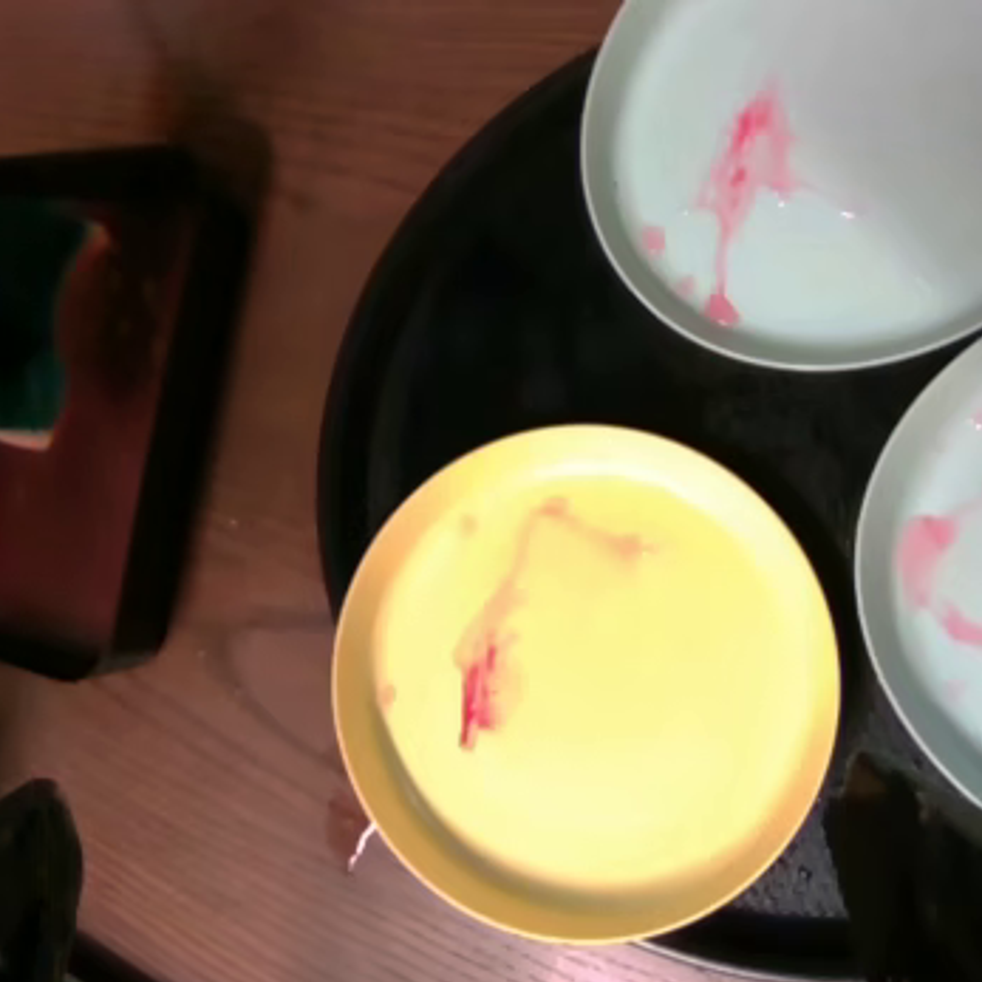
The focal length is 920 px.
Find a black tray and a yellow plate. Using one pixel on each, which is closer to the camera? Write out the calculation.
Black tray: pixel (505, 343), depth ≈ 39.8 cm
Yellow plate: pixel (587, 677), depth ≈ 35.4 cm
Depths: 35.4 < 39.8
Closer to the camera: yellow plate
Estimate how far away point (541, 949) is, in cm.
35.8
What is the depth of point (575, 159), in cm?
39.1
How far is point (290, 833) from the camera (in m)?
0.417
